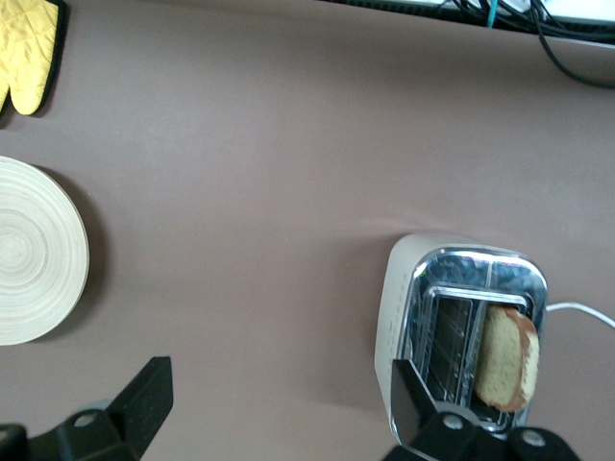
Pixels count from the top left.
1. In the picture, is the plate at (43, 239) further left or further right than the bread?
Left.
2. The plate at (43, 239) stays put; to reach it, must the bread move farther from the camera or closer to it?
Farther.
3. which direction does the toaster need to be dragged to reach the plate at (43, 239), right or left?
Left.
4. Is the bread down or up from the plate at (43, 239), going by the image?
Down.
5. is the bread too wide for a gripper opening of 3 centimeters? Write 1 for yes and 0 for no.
1
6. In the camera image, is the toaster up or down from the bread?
Up.
